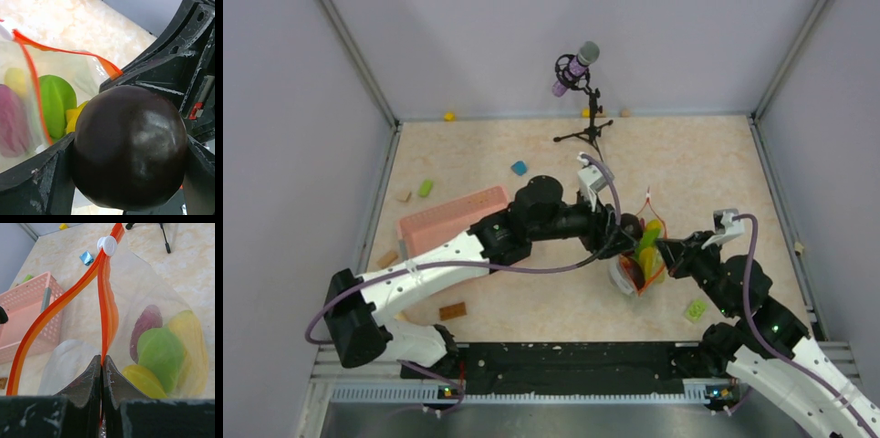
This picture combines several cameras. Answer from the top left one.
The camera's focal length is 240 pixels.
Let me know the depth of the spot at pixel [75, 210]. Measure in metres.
~0.386 metres
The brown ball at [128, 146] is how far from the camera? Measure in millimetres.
~101 millimetres
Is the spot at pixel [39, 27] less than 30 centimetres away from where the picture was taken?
No
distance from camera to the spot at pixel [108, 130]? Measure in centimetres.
~10.5 centimetres
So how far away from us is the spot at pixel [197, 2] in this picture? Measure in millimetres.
~195 millimetres
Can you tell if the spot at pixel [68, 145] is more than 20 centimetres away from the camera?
No
